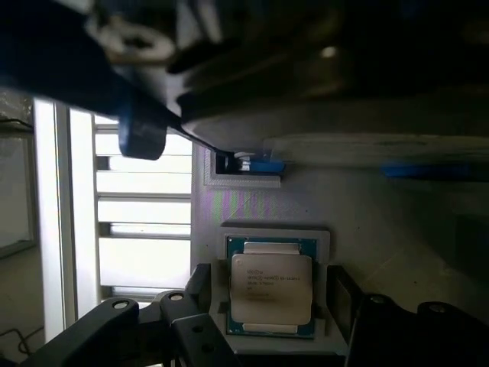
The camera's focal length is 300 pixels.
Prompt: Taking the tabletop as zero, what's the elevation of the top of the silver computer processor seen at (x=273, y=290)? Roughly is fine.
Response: ~2 centimetres

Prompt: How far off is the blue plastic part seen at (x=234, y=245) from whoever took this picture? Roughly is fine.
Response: ~16 centimetres

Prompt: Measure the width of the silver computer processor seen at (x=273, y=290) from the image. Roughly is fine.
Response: ~4 centimetres

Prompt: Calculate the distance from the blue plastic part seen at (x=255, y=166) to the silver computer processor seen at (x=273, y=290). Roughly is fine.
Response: ~6 centimetres

